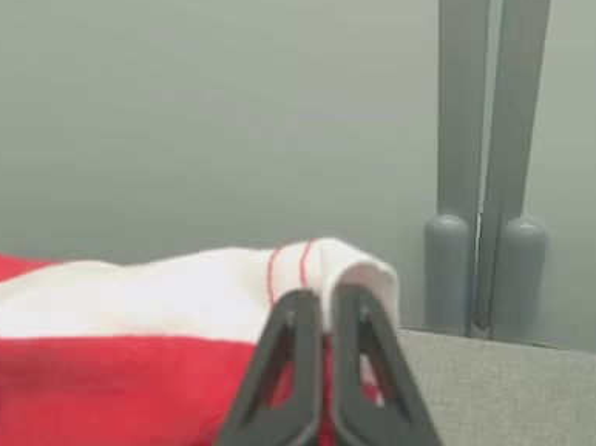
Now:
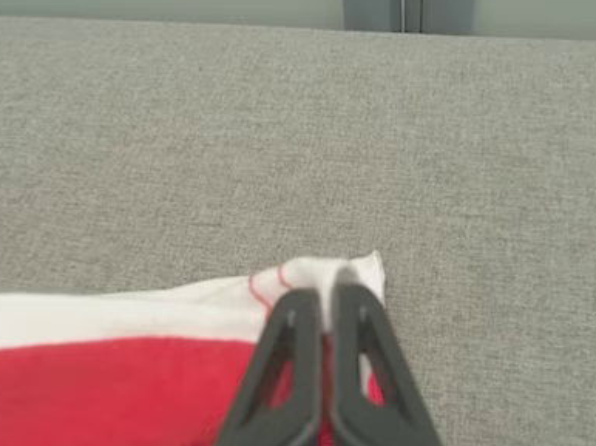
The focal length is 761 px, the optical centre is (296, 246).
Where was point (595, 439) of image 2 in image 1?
out of view
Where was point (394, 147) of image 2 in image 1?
out of view
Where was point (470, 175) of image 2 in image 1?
out of view
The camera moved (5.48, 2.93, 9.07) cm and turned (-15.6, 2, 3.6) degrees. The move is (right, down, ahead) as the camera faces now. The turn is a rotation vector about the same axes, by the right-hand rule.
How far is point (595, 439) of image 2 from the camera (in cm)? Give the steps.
Same point in image 1: out of view, so can't triangulate
Depth ~ 21.4 cm
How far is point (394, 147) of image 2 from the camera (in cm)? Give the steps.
Same point in image 1: out of view, so can't triangulate
Depth ~ 28.5 cm
